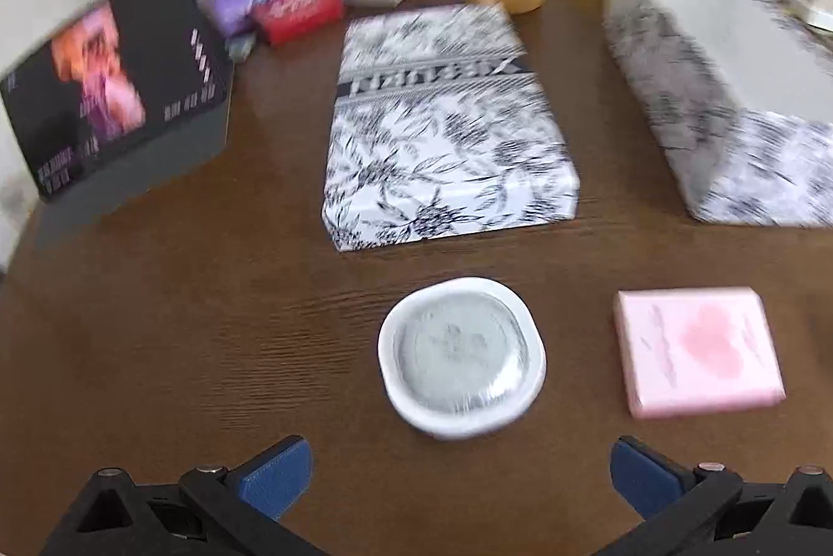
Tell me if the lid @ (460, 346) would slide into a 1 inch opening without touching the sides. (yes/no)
no
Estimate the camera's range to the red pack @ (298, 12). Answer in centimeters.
approximately 41.6 centimeters
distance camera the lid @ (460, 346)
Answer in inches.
approximately 8.8 inches
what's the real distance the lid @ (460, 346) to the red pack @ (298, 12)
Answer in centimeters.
approximately 46.5 centimeters
